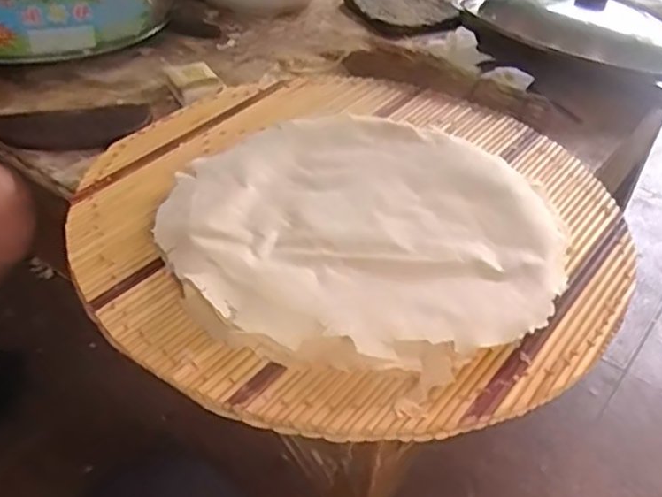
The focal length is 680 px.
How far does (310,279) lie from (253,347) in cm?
8.4

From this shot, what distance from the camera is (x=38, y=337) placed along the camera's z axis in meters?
1.326

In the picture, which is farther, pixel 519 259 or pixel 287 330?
pixel 519 259

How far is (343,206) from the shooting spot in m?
0.660

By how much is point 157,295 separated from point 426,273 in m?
0.225

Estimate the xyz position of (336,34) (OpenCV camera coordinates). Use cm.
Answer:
(1.0, -36.7, 116.3)

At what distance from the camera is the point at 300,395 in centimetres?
48.2

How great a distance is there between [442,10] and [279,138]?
25.60 inches

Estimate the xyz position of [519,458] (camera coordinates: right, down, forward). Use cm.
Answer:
(28.4, 31.6, 102.9)

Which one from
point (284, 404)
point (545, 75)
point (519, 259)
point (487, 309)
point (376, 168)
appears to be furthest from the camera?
point (545, 75)

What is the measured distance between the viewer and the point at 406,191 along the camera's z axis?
67.7cm

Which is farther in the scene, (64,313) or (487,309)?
(64,313)

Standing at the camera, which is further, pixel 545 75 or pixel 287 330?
pixel 545 75

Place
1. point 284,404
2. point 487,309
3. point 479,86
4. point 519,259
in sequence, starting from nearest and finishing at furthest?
point 284,404
point 487,309
point 519,259
point 479,86

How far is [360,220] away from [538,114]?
330mm

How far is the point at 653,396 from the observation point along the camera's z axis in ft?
3.800

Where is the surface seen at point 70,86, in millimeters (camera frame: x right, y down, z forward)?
(-361, -225, 938)

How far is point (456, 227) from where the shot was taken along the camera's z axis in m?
0.636

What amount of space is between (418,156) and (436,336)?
276mm

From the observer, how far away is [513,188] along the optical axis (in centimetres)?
66.7

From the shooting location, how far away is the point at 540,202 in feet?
2.151

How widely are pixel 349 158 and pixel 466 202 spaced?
0.466 feet

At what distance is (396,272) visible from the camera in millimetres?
573
